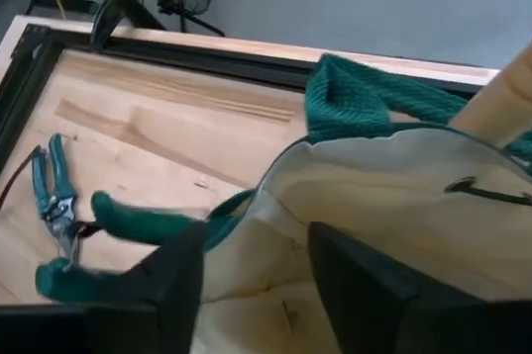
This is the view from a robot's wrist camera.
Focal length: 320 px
- How far left/right must the TCP travel to sit in line with the teal handle located at 65,192?
- Left by 0.201 m.
- How big is the gap between the gripper tips and the wooden handle located at 501,113?
- 0.078 m.
- How far should the end effector advance along its axis to be level with the teal handle located at 65,192?
- 0.239 m.
